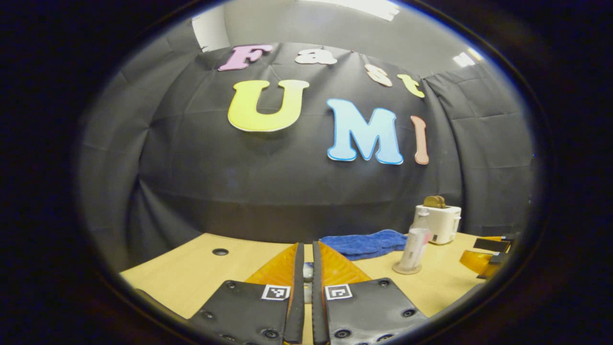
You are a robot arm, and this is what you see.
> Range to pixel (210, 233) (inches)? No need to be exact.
23
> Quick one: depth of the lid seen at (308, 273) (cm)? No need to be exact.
9
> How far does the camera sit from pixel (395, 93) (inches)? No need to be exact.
27
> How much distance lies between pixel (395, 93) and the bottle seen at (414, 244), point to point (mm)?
924
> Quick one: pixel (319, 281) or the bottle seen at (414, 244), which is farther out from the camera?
bottle seen at (414, 244)
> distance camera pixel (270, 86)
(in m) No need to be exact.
0.65
